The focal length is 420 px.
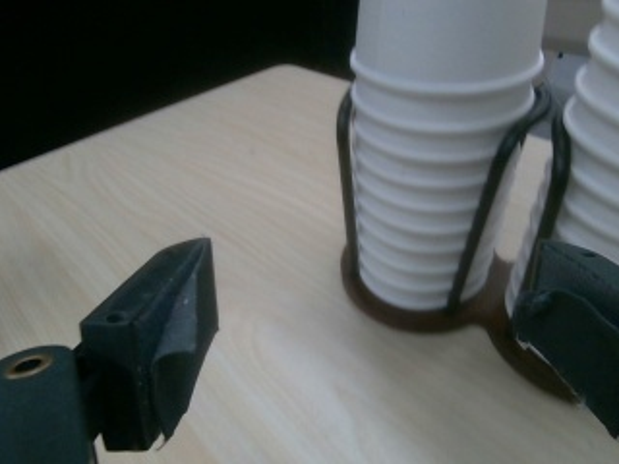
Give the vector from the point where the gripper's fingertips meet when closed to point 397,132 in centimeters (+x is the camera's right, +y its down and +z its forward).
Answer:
(2.4, -5.0, 7.2)

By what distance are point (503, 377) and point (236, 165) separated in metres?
0.310

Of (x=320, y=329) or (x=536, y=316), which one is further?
(x=320, y=329)

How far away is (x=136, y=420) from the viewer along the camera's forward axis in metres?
0.068

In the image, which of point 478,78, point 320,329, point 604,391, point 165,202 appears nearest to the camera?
point 604,391

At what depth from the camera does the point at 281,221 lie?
354 millimetres

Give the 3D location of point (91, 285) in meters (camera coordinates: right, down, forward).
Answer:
(-0.161, 0.039, 0.319)

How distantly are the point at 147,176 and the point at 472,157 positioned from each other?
34.2cm

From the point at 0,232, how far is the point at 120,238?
11.6 cm

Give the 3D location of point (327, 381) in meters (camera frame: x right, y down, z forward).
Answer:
(0.011, 0.085, 0.238)

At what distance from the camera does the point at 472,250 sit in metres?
0.213

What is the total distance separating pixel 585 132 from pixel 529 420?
147mm

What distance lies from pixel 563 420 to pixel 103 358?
22.7 cm

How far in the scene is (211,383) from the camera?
0.807 feet

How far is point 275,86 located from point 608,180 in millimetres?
500

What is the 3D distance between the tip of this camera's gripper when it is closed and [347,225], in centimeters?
13.8

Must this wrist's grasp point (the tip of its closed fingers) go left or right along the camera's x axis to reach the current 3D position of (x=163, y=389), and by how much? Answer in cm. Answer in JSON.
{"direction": "left", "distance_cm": 3.9}

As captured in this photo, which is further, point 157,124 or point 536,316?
point 157,124

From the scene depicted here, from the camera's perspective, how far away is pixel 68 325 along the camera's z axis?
291mm

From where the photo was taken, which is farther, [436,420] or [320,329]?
[320,329]

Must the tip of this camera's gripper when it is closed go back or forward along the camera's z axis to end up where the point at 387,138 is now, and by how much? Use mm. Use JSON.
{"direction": "forward", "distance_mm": 76}

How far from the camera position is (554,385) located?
0.691ft

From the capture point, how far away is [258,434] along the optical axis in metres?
0.220

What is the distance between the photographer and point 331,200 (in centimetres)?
36.9

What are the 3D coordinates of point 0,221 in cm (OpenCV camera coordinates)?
(-28.0, -1.0, 39.5)

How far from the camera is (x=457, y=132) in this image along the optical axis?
0.571 feet

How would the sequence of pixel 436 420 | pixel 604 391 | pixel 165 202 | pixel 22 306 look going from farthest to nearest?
1. pixel 165 202
2. pixel 22 306
3. pixel 436 420
4. pixel 604 391
